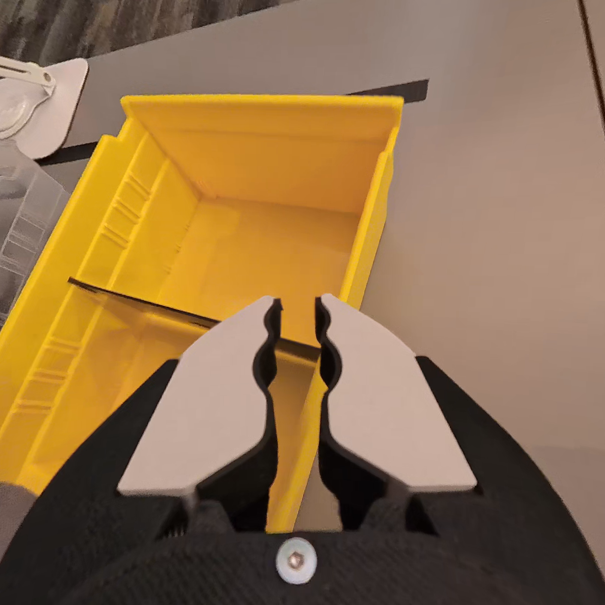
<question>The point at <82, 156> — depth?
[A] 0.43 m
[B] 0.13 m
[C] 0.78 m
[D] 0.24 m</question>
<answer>A</answer>
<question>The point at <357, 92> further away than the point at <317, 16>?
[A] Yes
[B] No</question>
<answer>B</answer>
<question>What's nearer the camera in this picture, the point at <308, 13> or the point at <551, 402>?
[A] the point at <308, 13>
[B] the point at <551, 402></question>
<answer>B</answer>
